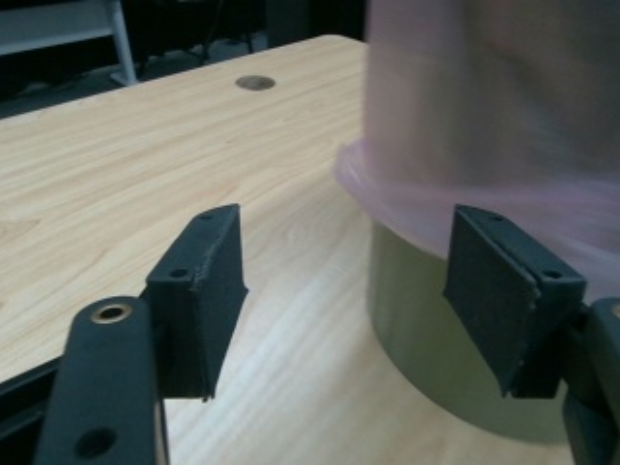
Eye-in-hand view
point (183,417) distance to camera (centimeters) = 20.0
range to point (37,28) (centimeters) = 166.6
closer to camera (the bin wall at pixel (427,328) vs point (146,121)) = bin wall at pixel (427,328)
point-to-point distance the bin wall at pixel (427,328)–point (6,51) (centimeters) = 202.2
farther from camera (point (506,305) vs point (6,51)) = point (6,51)
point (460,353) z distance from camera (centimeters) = 18.1
